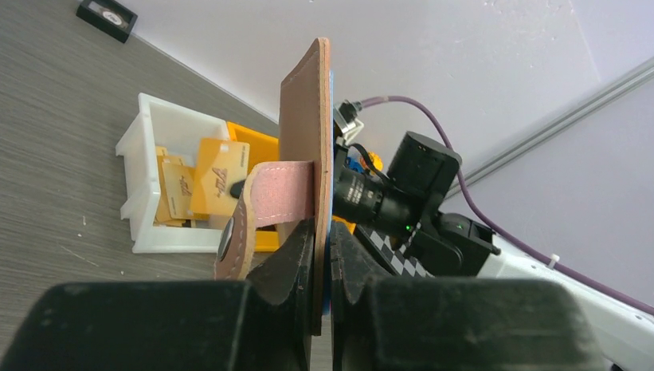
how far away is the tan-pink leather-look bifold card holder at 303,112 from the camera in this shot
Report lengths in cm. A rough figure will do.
13

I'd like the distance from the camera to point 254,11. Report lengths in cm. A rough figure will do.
60

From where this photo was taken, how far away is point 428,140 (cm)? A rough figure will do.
37

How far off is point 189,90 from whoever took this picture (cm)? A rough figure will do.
60

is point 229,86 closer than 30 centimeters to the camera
no

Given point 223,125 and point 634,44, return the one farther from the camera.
point 634,44

